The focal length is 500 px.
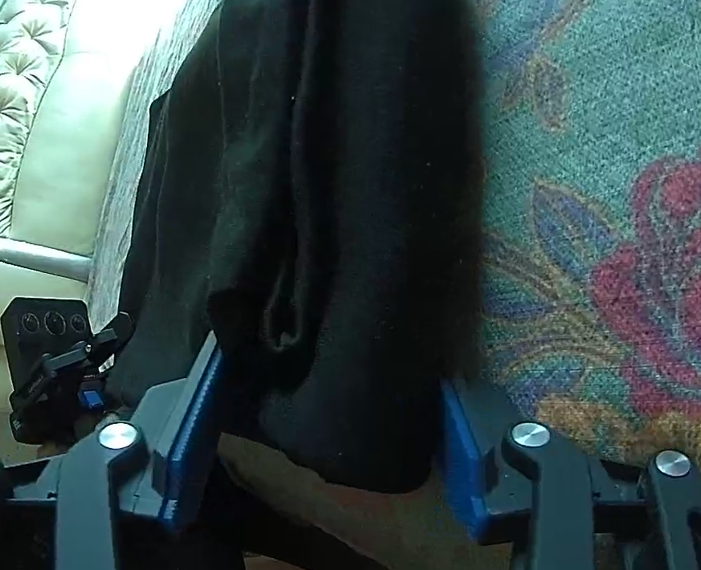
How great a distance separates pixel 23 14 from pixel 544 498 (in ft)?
5.903

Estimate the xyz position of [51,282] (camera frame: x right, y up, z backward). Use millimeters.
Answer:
(-768, -17, -1117)

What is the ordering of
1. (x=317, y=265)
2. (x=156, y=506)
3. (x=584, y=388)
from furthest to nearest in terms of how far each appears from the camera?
(x=317, y=265)
(x=584, y=388)
(x=156, y=506)

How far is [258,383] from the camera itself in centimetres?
12.3

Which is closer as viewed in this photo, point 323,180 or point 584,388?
point 584,388

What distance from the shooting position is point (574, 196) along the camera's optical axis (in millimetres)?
98

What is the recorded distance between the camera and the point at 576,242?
0.316 feet

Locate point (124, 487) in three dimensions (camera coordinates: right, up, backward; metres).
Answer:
(-0.036, -0.035, -0.071)

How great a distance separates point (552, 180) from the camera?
0.103m

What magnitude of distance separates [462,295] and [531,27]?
0.072 metres

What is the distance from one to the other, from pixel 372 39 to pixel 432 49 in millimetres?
15

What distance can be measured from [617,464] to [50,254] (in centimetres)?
134.0

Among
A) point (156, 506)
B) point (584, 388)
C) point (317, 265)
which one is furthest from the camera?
point (317, 265)

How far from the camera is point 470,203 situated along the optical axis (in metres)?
0.124

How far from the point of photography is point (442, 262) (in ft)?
0.367

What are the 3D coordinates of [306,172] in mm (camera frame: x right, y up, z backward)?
(-10, 26, -112)

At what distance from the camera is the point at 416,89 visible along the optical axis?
0.109 m

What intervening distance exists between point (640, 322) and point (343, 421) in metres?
0.064

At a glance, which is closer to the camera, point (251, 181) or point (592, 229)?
point (592, 229)

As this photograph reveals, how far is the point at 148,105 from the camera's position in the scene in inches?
34.99

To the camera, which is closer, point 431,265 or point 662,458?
point 662,458

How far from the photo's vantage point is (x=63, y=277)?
44.74 inches

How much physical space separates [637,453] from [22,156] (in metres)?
1.491
